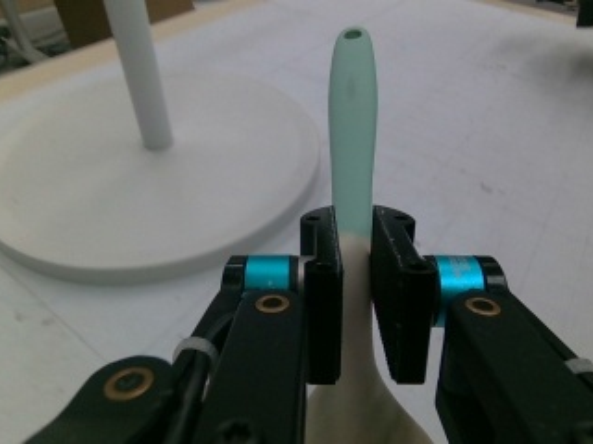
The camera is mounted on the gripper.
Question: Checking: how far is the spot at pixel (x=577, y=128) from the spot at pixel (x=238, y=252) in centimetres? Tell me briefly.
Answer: Straight line: 29.3 cm.

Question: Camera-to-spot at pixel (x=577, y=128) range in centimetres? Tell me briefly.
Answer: 31.4 cm from the camera.

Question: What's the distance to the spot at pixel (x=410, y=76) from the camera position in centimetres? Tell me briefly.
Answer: Estimated at 36.9 cm.

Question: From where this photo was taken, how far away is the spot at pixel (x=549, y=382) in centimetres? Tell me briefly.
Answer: Approximately 5.2 cm.

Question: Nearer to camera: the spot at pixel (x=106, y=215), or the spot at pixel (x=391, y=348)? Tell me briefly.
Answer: I'd say the spot at pixel (x=391, y=348).

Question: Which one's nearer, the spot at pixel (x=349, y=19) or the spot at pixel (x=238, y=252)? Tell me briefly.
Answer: Going with the spot at pixel (x=238, y=252).

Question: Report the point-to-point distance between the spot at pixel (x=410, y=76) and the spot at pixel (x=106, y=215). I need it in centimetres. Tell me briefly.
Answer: Around 28.8 cm.

